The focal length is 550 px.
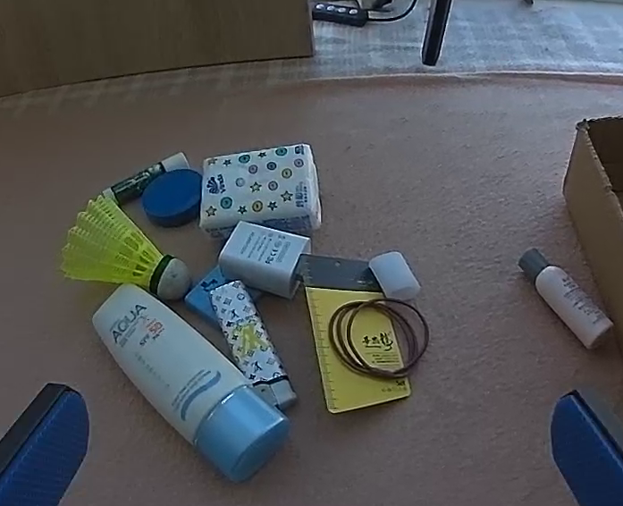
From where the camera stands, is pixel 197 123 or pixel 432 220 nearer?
pixel 432 220

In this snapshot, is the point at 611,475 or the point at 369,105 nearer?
the point at 611,475

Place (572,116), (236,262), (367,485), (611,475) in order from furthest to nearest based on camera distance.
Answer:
(572,116)
(236,262)
(367,485)
(611,475)

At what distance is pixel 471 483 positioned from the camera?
0.251m

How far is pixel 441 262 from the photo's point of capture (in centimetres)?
34.1

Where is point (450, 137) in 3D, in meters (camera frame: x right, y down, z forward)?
(0.109, -0.090, 0.416)

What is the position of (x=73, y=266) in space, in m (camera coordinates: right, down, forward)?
(-0.148, 0.010, 0.322)

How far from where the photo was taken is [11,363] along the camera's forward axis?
1.073ft

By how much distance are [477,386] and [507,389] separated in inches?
0.65

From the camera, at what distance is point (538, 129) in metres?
0.411

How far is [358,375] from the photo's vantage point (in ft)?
0.939

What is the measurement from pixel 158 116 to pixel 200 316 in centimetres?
23.2

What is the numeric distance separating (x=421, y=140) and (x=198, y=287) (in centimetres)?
20.4

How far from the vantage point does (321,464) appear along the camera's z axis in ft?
0.881

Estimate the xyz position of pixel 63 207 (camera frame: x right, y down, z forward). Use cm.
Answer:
(-20.2, -3.5, 41.9)

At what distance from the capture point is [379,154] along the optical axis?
0.413m

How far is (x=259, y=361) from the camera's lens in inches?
11.72

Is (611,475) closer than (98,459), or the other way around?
(611,475)

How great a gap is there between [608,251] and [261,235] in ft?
0.682

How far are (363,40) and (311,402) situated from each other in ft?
1.260

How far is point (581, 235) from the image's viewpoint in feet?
1.087

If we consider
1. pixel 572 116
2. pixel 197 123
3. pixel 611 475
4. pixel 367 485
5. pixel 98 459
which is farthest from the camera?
pixel 197 123

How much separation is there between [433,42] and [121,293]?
13.99 inches
